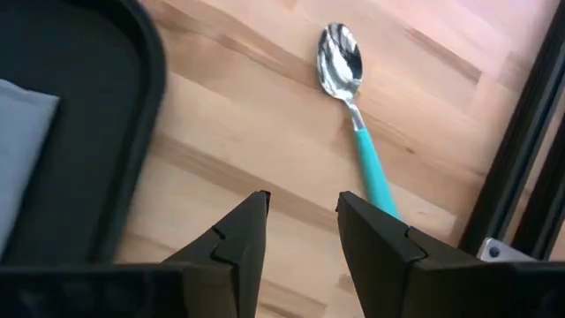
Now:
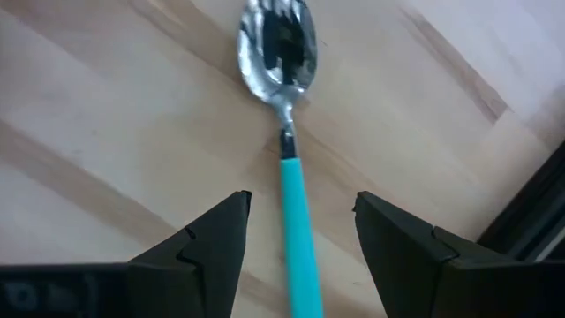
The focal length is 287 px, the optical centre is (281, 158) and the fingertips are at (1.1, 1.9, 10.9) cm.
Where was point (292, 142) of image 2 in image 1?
[359, 120]
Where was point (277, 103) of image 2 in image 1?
[344, 97]
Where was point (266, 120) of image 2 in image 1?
[338, 110]
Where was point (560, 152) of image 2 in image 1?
[525, 94]
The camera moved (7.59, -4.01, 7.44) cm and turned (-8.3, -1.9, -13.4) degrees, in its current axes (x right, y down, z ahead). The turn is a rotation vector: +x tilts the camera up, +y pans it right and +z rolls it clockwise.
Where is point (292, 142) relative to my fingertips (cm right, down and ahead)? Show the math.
Match in image 1: (359, 120)
Lens distortion: small
With the camera's turn undone = (359, 120) rotated by (8.3, 1.9, 13.4) degrees = (383, 98)
Parallax in x = 383 - 292 = 91 px
Pixels from centre = 383 - 281 = 102 px
Depth = (focal length * move right - pixels from centre * move ahead) / parallax = (287 * 7.59 - 102 * 7.44) / 91 = (2178.33 - 758.88) / 91 = 1419.45 / 91 = 15.6 cm
Right of the camera = (x - centre x) * depth / focal length = (292 - 281) * 15.6 / 287 = 0.6 cm
Down from the camera = (y - centre y) * depth / focal length = (142 - 158) * 15.6 / 287 = -0.9 cm
From the fingertips = (right, down, depth) - fingertips = (0.6, -0.9, 15.6) - (1.1, 1.9, 10.9) = (-0.5, -2.8, 4.7) cm
Is that point where the fingertips would close? no
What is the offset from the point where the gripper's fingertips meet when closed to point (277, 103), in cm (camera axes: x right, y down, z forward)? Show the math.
Match in image 1: (344, 97)
Lens distortion: small
With the camera's turn undone = (344, 97) rotated by (8.3, 1.9, 13.4) degrees = (375, 70)
Parallax in x = 375 - 277 = 98 px
Pixels from centre = 375 - 281 = 94 px
Depth = (focal length * move right - pixels from centre * move ahead) / parallax = (287 * 7.59 - 94 * 7.44) / 98 = (2178.33 - 699.36) / 98 = 1478.97 / 98 = 15.1 cm
Right of the camera = (x - centre x) * depth / focal length = (277 - 281) * 15.1 / 287 = -0.2 cm
Down from the camera = (y - centre y) * depth / focal length = (103 - 158) * 15.1 / 287 = -2.9 cm
From the fingertips = (right, down, depth) - fingertips = (-0.2, -2.9, 15.1) - (1.1, 1.9, 10.9) = (-1.3, -4.8, 4.2) cm
Is that point where the fingertips would close? no
